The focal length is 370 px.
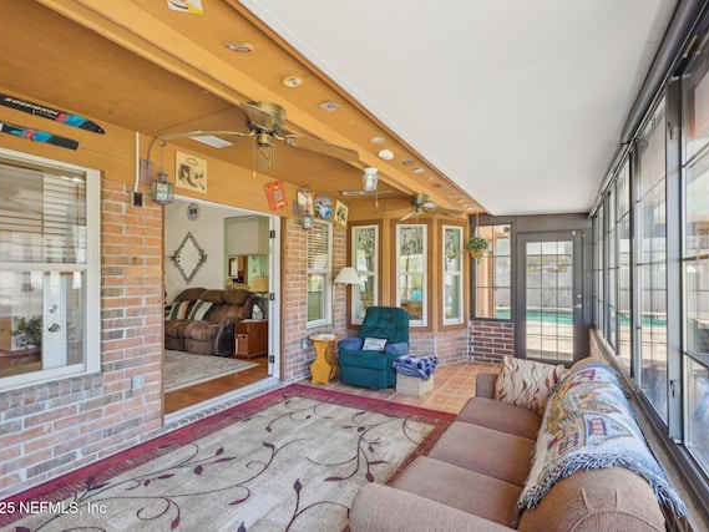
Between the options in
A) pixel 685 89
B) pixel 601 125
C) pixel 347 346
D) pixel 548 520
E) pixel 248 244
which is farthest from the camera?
pixel 248 244

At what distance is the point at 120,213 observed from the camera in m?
2.83

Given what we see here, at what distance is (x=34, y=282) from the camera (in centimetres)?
249

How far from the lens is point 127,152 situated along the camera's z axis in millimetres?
2851

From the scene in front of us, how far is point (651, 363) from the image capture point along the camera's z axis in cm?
197

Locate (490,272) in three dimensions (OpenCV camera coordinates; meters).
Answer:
(2.27, 0.10, 6.03)

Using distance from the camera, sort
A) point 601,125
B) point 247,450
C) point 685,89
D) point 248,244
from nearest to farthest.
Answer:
1. point 685,89
2. point 601,125
3. point 247,450
4. point 248,244

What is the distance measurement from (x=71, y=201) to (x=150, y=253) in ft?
2.02

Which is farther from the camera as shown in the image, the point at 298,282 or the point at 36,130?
the point at 298,282

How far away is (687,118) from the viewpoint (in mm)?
1470

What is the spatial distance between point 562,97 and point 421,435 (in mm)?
2617

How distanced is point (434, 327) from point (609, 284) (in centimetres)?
233

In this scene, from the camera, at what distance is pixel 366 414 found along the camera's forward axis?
3474 millimetres

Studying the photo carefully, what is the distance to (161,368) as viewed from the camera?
3090mm

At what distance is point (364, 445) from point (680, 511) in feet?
7.06

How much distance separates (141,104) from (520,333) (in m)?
5.63

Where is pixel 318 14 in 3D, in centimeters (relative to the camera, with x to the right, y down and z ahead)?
(-14, -97, 142)

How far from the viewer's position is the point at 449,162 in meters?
3.19

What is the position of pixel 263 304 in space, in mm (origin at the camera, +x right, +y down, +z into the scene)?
(-1554, 664, 6359)

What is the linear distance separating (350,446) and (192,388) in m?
2.27

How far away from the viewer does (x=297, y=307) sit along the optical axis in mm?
4552

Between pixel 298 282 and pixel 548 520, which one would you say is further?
pixel 298 282

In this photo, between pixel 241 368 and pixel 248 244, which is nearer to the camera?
pixel 241 368
